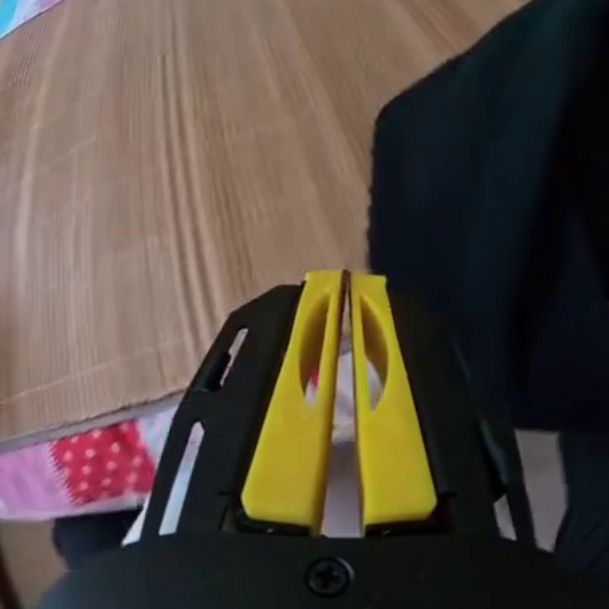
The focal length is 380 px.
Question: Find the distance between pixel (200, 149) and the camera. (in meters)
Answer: around 0.340 m

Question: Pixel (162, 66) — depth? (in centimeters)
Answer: around 38.4 cm

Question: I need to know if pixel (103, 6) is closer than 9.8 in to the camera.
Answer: no

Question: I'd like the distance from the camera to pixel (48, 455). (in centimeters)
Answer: around 29.7 cm

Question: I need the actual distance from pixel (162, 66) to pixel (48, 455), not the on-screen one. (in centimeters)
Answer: around 43.4 cm

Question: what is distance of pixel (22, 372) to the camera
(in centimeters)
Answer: around 32.0 cm

